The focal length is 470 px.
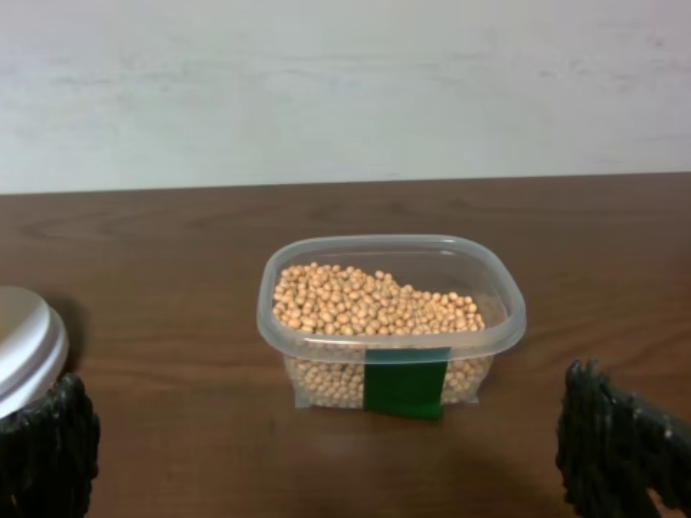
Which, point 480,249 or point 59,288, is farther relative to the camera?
point 59,288

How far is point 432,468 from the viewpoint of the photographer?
0.266m

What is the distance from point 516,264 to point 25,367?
403 mm

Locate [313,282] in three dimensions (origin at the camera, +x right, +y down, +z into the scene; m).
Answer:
(-0.022, 0.015, 0.306)

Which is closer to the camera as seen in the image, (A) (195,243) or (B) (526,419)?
(B) (526,419)

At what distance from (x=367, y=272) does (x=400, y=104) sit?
30.2 centimetres

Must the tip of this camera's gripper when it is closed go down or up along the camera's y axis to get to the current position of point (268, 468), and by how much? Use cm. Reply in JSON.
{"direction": "down", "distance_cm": 8.6}

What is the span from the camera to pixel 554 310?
388 millimetres

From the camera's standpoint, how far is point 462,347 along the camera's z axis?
9.78 inches

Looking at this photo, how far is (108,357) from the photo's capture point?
34.2 centimetres

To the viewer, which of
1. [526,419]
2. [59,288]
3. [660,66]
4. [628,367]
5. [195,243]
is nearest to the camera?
[526,419]

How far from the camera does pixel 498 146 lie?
59.5 centimetres

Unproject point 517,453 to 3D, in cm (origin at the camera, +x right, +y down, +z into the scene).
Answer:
(9.9, 11.3, 27.5)

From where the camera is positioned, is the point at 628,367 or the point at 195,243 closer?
the point at 628,367

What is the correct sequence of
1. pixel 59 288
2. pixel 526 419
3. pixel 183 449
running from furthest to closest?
pixel 59 288 → pixel 526 419 → pixel 183 449

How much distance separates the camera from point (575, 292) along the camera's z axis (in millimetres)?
410

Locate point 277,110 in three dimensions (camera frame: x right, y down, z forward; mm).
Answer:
(-82, -177, 550)

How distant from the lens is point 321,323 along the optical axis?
27.3 centimetres

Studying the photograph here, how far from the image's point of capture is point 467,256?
335mm

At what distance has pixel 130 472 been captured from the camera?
0.262 meters

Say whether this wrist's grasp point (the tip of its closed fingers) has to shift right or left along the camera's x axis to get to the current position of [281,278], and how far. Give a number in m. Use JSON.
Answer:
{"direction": "left", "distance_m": 0.037}

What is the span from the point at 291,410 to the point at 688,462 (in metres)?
0.259

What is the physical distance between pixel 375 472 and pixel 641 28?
55.7 cm

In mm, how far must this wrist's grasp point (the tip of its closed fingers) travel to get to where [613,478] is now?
52

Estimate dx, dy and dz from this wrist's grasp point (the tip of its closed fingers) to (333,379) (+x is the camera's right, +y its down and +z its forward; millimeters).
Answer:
(-2, 35, 175)

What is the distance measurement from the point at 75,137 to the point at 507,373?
0.544 meters

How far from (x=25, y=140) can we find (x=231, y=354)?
16.84 inches
